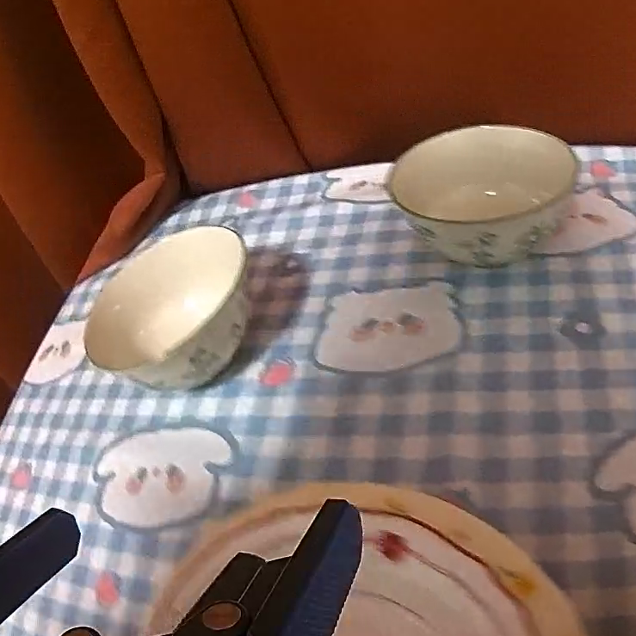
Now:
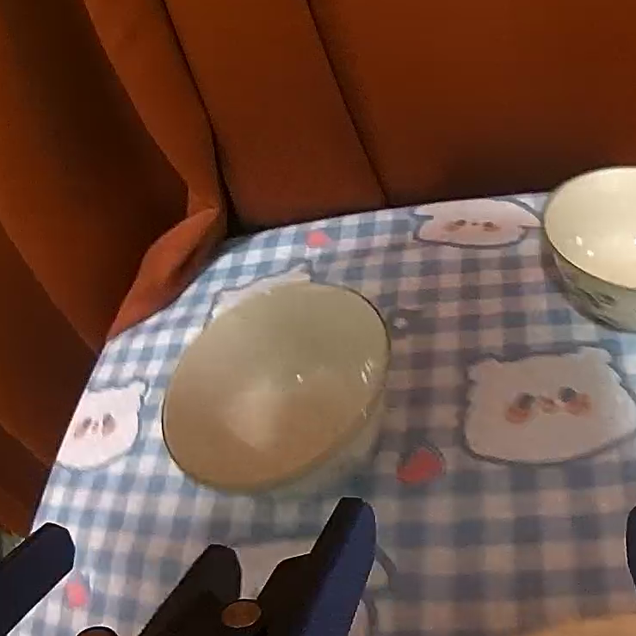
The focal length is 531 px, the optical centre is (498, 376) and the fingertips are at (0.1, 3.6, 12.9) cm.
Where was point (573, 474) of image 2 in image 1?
[393, 383]
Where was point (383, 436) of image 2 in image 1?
[253, 350]
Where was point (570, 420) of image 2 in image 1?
[402, 339]
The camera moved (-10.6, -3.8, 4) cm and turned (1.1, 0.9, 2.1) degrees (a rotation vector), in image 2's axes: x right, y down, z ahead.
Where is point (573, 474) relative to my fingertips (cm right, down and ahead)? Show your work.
Match in image 1: (393, 383)
Lens distortion: small
With the camera's turn undone = (393, 383) rotated by (-1.1, -0.9, -2.1) degrees = (385, 397)
Shift in x = 385 − 573 = -188 px
Pixels from centre = 385 − 498 = -113 px
Depth = (focal length × move right − pixels from centre × move ahead) / shift = (531 × (-10.6) − (-113) × 4) / (-188) = (-5628.6 − (-452)) / (-188) = -5176.6 / (-188) = 27.5 cm
Right of the camera = (x − centre x) × depth / focal length = (573 − 498) × 27.5 / 531 = 3.9 cm
Down from the camera = (y − centre y) × depth / focal length = (474 − 376) × 27.5 / 531 = 5.1 cm
From the fingertips = (right, down, depth) − fingertips = (3.9, 5.1, 27.5) − (0.1, 3.6, 12.9) = (3.8, 1.5, 14.6) cm
Would closing now pinch that exact spot? no
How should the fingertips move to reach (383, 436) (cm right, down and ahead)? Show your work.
Match in image 1: (253, 350)
Lens distortion: too large to triangulate
Estimated depth ≈ 29.3 cm
Right of the camera ≈ -6.5 cm
Down from the camera ≈ 3.4 cm
From the fingertips = (right, down, depth) − fingertips = (-6.5, 3.4, 29.3) − (0.1, 3.6, 12.9) = (-6.6, -0.2, 16.4) cm
Would closing now pinch that exact spot? no
